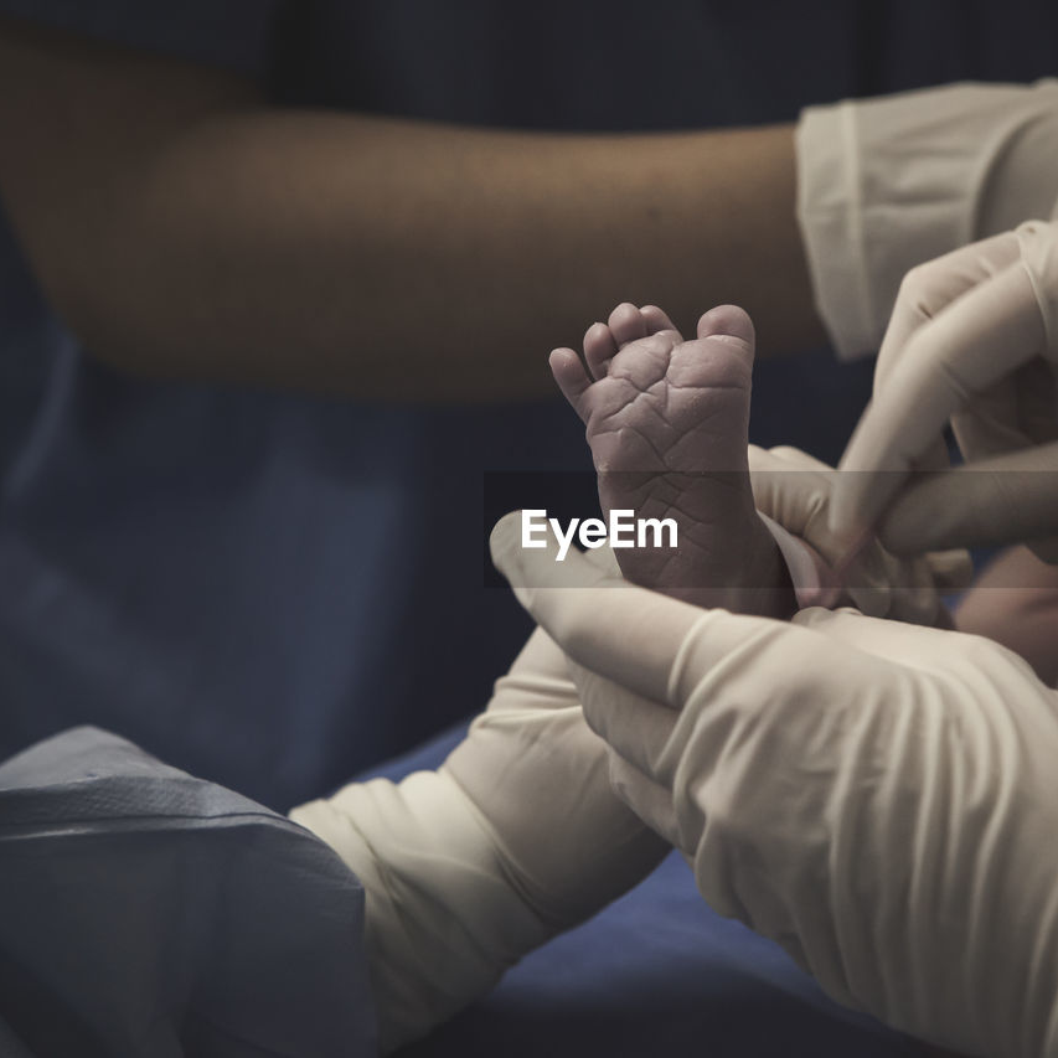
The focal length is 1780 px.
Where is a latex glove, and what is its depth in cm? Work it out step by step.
Pixel: (485, 847)
Opposite edges: (381, 1044), (581, 711)
Size in pixels = sqrt((581 - 381)^2 + (1044 - 711)^2) = 388 px
Actual size ≈ 9.5 cm
Depth = focal length * actual size / size in pixels = 1780 * 9.5 / 388 = 43.6 cm
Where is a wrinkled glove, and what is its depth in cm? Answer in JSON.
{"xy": [943, 839], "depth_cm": 34.8}
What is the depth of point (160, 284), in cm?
57.9
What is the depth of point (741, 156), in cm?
54.9
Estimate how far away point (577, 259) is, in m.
0.53
